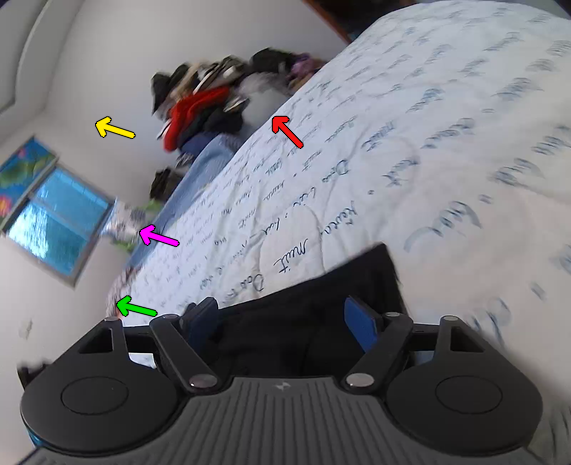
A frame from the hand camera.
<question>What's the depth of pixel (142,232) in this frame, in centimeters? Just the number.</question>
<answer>225</answer>
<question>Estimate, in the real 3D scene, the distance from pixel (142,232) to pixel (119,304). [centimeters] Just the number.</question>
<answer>120</answer>
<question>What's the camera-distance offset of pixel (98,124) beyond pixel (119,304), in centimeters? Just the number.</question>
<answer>99</answer>
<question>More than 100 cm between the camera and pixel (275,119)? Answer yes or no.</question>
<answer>No</answer>
